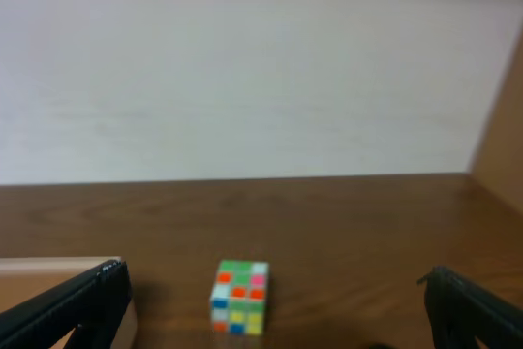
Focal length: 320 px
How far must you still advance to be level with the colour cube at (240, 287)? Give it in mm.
About 182 millimeters
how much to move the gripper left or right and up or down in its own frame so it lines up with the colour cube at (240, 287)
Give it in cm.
3.6 centimeters left, then 17.9 centimeters down
